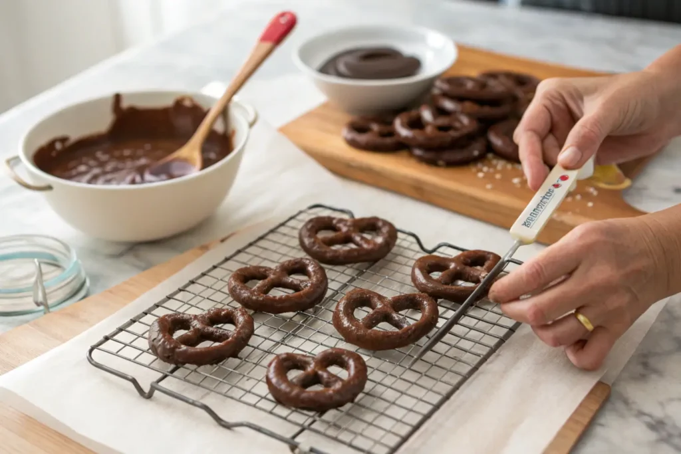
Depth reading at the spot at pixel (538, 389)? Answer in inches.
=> Roughly 34.3 inches.
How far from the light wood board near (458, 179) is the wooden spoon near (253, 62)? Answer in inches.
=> About 8.7 inches, straight-line.
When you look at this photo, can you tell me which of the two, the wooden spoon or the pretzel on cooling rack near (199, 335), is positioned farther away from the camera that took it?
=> The wooden spoon is more distant.
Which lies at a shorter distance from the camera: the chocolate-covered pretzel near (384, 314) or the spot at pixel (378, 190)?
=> I'd say the chocolate-covered pretzel near (384, 314).
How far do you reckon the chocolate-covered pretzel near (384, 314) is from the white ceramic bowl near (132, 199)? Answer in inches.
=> They're about 9.1 inches apart.
